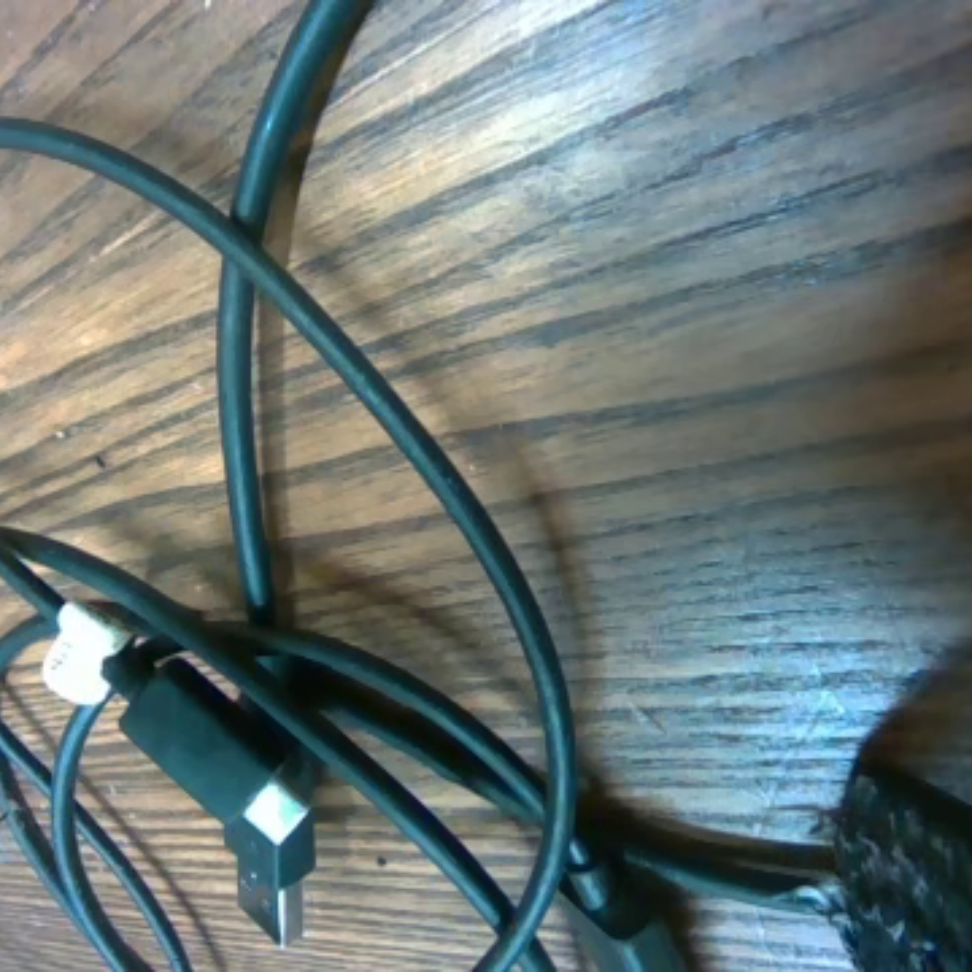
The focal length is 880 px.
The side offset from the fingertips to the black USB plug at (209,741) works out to 2.8 cm left.
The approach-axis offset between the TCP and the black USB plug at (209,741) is 1.9 cm.
